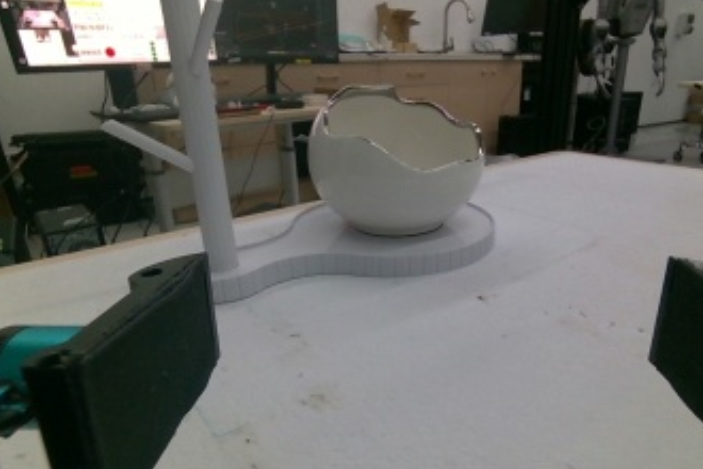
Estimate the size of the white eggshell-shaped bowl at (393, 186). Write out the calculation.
Actual span ≈ 12.1 cm
Edge pixels: (314, 126), (465, 201)
Span in pixels = sqrt((465 - 314)^2 + (201 - 126)^2) = 169 px
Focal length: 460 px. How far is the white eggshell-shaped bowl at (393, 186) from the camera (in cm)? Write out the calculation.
Distance = focal length * actual span / span in pixels = 460 * 12.1 / 169 = 32.9 cm
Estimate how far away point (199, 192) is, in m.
0.285
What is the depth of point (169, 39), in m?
0.251
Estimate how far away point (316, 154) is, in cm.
33.3
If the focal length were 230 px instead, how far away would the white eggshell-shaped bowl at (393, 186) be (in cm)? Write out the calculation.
Distance = focal length * actual span / span in pixels = 230 * 12.1 / 169 = 16.5 cm
